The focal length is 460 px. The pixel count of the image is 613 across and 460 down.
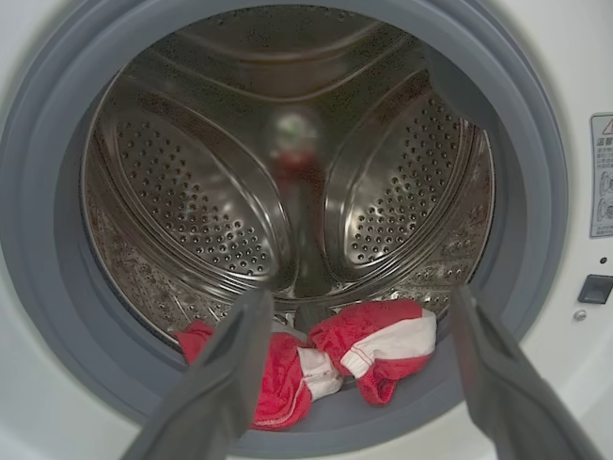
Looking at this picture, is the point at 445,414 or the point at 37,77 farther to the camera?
the point at 445,414

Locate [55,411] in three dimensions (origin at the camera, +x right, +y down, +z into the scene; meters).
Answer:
(-0.163, 0.119, 0.314)

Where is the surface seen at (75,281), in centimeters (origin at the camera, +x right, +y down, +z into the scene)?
(-14.0, 3.2, 29.3)

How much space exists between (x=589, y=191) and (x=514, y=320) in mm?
99

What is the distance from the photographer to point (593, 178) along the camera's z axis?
257 millimetres

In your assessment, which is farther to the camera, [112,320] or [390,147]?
[390,147]

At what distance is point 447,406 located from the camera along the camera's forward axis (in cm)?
33.3

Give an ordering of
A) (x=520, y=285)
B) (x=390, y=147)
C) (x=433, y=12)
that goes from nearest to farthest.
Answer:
(x=433, y=12) → (x=520, y=285) → (x=390, y=147)

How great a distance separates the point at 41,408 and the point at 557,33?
382 millimetres

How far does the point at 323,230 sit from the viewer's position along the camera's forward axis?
61.0 cm

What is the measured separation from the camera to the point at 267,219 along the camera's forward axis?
0.610 m

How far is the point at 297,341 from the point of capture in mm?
420

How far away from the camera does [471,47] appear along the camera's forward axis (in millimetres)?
217

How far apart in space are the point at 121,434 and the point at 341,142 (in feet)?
1.255

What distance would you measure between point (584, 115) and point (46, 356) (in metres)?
0.351

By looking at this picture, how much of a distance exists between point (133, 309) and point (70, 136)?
6.41 inches

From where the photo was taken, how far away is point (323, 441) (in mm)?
347

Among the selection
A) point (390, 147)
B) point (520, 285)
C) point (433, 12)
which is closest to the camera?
point (433, 12)

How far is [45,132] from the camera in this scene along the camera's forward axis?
0.765 feet

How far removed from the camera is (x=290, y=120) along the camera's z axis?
563 mm

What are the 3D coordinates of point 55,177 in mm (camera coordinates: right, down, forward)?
(-127, -27, 246)

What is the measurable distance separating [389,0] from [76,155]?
0.180 metres

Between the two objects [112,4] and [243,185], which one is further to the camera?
[243,185]
